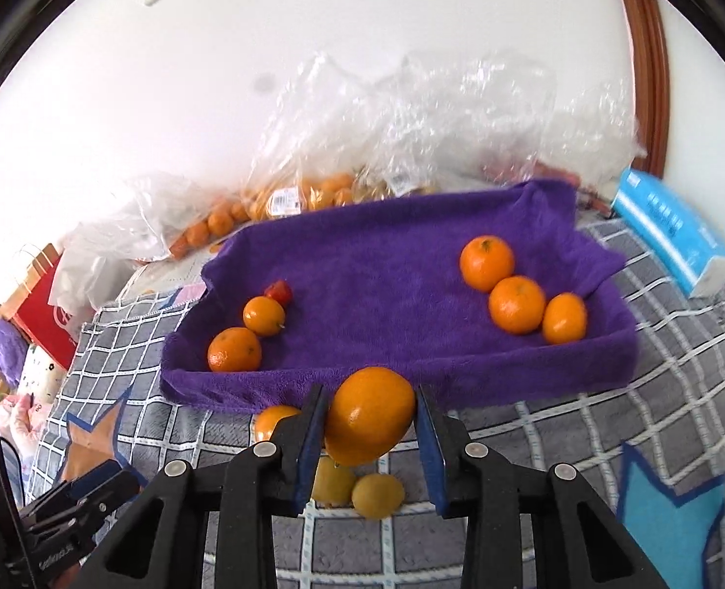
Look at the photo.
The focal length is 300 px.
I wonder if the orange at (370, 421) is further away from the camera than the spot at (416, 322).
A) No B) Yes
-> A) No
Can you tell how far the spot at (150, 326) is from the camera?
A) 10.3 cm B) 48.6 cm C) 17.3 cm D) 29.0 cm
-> D) 29.0 cm
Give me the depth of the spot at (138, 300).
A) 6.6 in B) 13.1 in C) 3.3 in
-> B) 13.1 in
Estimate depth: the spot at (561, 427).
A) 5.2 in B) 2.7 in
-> A) 5.2 in
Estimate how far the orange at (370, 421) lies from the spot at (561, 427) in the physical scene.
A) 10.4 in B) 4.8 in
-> B) 4.8 in
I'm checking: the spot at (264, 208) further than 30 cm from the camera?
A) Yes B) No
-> A) Yes
